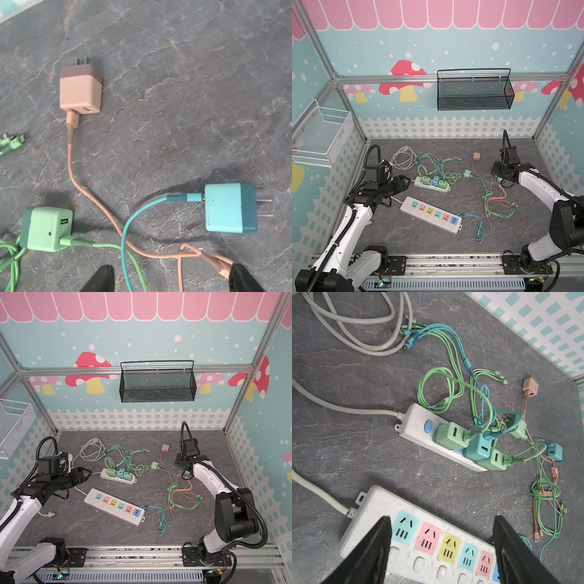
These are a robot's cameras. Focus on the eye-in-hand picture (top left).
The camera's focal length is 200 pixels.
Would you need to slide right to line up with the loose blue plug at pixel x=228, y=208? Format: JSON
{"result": true}
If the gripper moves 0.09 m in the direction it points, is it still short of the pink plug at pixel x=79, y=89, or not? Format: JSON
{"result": true}
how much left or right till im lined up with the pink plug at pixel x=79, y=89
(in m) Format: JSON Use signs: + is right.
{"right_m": -0.101}
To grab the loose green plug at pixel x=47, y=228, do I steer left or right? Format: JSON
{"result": "left"}
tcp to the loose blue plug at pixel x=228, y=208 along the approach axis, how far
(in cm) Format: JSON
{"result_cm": 7.9}
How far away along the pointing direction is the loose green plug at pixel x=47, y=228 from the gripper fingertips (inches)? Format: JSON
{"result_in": 3.8}
